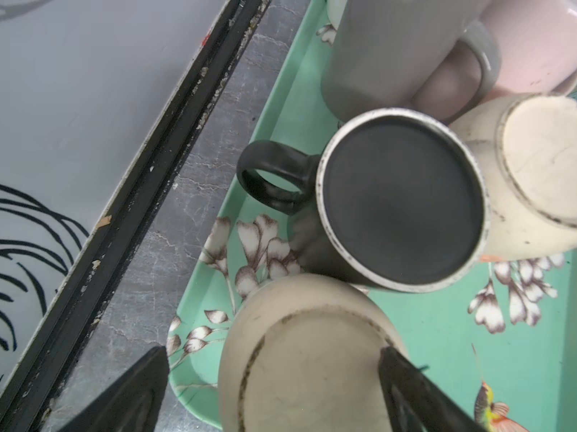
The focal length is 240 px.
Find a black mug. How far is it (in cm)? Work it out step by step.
Pixel: (387, 210)
Edge pixels: (345, 123), (390, 288)
Apparent size = √((390 - 345)² + (288 - 123)²) = 171 px
Real size ≈ 7.0 cm
Distance from the camera = focal length × real size / apparent size = 240 × 7.0 / 171 = 9.8 cm
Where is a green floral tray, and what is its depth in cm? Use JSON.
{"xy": [538, 339], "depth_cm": 19.5}
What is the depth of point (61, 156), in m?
0.180
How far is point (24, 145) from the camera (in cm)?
15.5
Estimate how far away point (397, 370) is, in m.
0.080
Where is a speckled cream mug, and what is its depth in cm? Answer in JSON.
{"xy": [543, 147], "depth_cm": 12.0}
